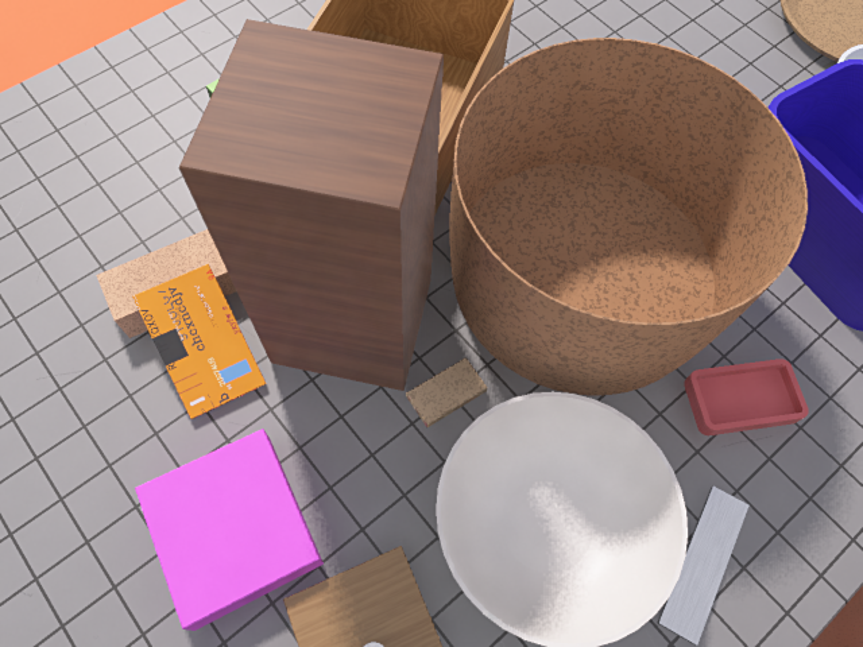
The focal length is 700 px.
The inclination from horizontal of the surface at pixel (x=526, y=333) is 88 degrees.
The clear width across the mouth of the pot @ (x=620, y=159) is 226mm.
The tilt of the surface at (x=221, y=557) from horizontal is 0 degrees.
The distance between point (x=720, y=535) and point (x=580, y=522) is 99mm.
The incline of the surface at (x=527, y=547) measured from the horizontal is 0 degrees.
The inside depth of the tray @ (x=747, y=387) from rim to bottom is 10mm.
